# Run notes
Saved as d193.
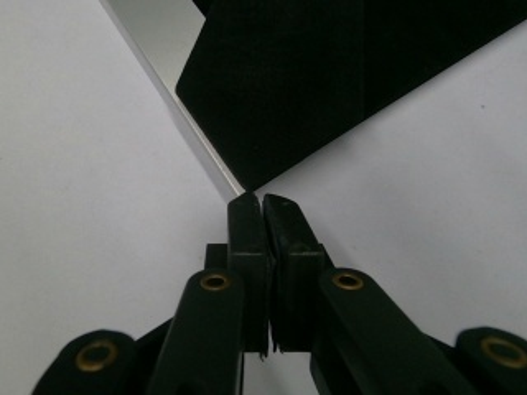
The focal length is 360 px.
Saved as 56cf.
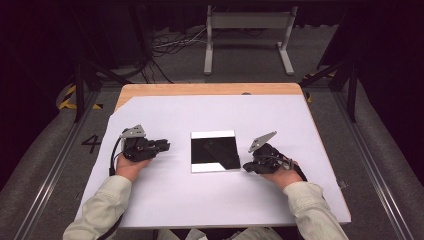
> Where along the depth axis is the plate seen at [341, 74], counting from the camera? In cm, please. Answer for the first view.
approximately 12.9 cm
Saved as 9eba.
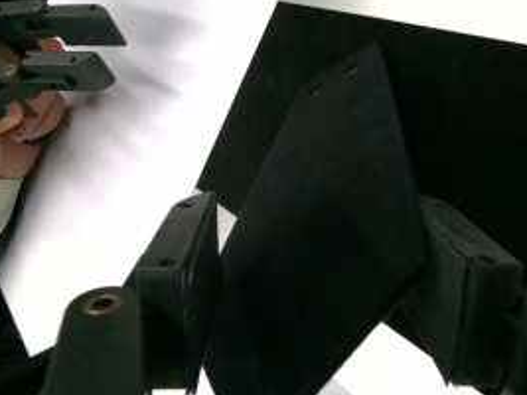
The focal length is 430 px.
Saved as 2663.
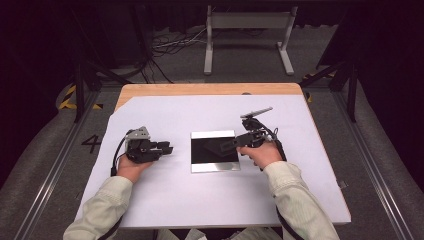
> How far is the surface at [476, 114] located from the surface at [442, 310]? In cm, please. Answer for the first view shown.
approximately 7.0 cm
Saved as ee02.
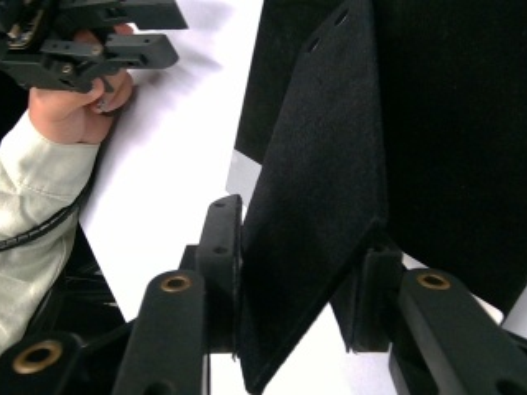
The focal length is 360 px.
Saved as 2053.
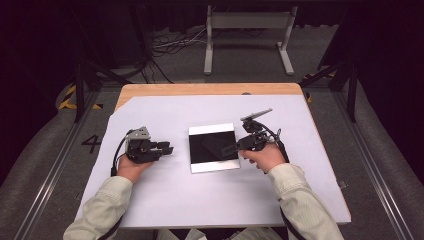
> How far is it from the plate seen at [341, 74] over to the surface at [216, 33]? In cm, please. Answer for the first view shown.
approximately 4.9 cm
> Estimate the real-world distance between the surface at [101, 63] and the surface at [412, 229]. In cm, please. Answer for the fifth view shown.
approximately 21.3 cm
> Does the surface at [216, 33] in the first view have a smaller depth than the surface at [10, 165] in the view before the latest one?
yes
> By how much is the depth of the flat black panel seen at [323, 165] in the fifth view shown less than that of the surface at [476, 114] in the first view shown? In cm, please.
4.7 cm
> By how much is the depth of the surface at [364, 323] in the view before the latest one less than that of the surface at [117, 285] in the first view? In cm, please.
4.1 cm
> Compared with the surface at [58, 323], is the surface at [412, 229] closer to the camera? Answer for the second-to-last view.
yes
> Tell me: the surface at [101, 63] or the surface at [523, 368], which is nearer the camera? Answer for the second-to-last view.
the surface at [523, 368]
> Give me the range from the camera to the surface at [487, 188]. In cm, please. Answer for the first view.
approximately 12.7 cm
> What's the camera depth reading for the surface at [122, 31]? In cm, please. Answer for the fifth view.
approximately 26.5 cm
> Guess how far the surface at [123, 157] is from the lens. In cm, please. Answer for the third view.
approximately 27.9 cm
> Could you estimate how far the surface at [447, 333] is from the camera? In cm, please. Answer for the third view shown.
approximately 7.5 cm
